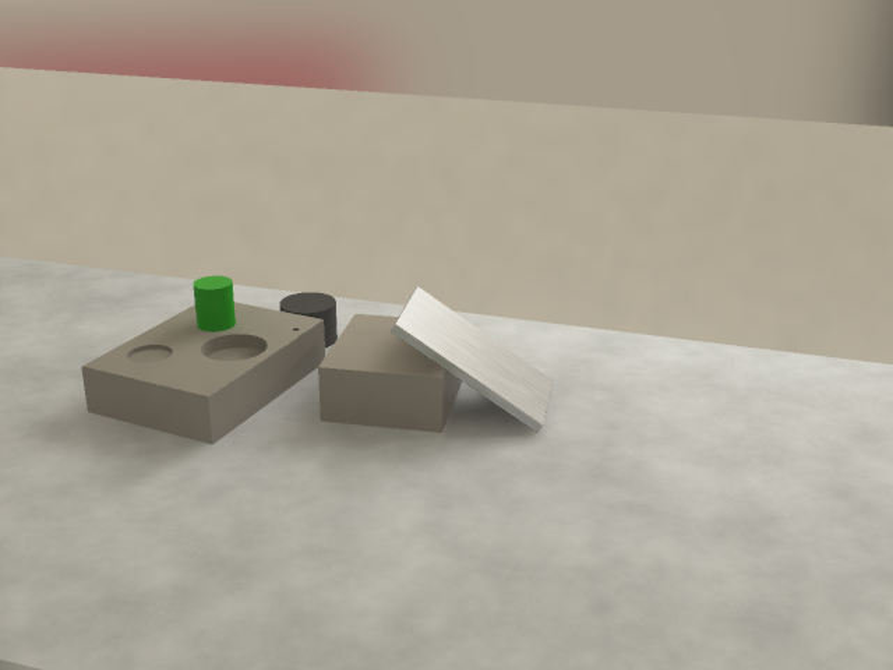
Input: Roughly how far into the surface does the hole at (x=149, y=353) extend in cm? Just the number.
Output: 0.4
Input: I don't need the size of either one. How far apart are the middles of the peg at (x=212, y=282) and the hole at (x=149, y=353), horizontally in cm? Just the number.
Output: 7.1
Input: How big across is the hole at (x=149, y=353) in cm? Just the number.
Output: 3.4
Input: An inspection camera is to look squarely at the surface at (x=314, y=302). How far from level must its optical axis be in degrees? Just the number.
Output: 90
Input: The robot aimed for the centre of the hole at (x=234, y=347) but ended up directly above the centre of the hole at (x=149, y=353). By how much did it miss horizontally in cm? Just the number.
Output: 6.4
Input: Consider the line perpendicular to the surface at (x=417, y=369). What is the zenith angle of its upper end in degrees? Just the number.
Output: 1
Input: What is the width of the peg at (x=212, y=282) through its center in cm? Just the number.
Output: 3.1
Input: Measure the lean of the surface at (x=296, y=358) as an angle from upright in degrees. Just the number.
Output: 0
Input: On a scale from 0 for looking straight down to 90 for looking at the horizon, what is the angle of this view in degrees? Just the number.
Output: 66
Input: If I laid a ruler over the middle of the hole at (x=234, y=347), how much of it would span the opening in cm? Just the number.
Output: 5.2
